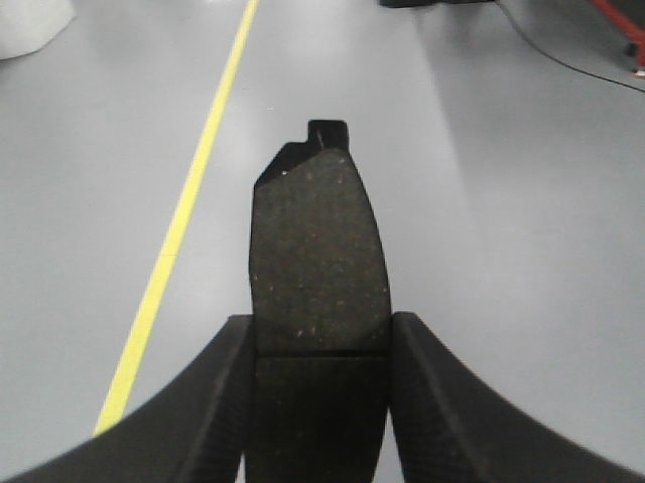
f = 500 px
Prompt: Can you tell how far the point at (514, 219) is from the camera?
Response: Approximately 1.56 m.

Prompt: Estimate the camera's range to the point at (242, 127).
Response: 2.12 m, roughly.

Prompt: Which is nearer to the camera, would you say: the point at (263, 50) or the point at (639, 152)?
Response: the point at (639, 152)

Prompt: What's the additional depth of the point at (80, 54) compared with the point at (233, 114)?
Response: It's 0.66 m farther away.

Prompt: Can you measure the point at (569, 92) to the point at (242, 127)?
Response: Looks like 1.38 m.

